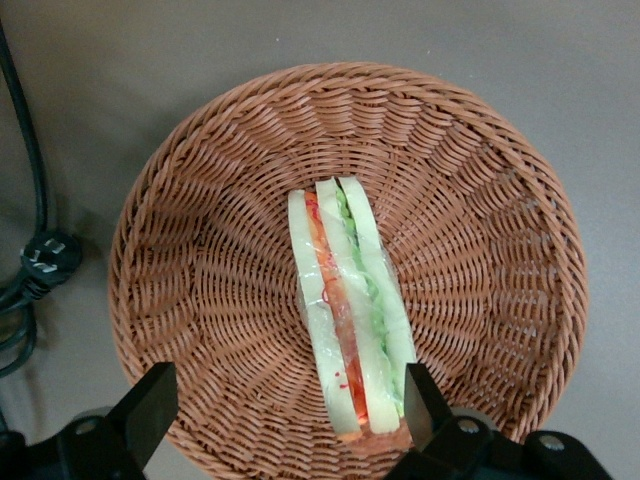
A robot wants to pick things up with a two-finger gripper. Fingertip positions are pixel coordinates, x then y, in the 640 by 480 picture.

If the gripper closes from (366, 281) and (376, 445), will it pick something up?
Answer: No

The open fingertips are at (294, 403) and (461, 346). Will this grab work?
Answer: Yes

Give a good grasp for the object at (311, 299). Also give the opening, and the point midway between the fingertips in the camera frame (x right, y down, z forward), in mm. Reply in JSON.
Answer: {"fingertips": [[295, 392], [450, 334]], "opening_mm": 83, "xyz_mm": [24, 59, 192]}

